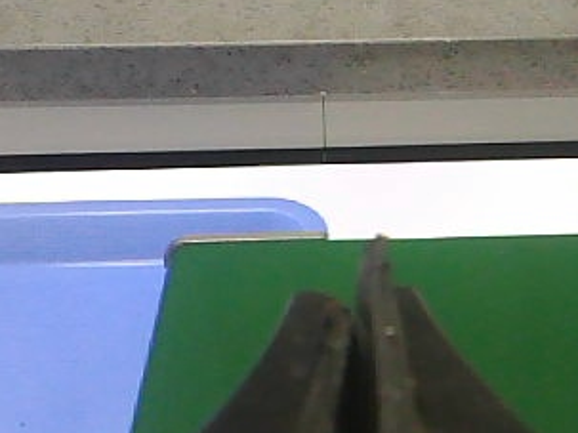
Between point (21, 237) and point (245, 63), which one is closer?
point (21, 237)

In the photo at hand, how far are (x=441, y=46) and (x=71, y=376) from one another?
29.4cm

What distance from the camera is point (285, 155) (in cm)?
64.9

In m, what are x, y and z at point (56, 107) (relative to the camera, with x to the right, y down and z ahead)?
(-0.153, -0.072, 0.627)

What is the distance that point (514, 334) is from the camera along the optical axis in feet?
1.332

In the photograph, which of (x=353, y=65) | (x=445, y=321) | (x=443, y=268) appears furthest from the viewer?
(x=353, y=65)

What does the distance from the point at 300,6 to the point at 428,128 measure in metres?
0.121

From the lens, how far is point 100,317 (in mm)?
528

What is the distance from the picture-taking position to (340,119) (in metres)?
0.627

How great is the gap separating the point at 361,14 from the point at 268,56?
74 millimetres

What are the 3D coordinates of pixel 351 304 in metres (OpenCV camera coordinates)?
(0.029, 0.039, 0.426)

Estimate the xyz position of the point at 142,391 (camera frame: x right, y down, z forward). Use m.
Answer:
(-0.059, 0.071, 0.395)

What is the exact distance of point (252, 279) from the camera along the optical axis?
446 millimetres

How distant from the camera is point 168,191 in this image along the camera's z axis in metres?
0.626

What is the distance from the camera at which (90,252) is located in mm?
565

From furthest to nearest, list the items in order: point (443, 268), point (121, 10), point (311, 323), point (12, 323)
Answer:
1. point (121, 10)
2. point (12, 323)
3. point (443, 268)
4. point (311, 323)

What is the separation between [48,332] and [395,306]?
0.445 m

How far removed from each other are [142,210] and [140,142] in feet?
0.335

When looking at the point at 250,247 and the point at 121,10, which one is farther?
the point at 121,10

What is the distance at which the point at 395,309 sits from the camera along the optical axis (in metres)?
0.102

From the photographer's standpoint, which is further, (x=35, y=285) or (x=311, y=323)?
(x=35, y=285)

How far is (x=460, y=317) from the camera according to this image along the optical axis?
1.368 feet

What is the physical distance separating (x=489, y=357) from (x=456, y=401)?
1.064ft
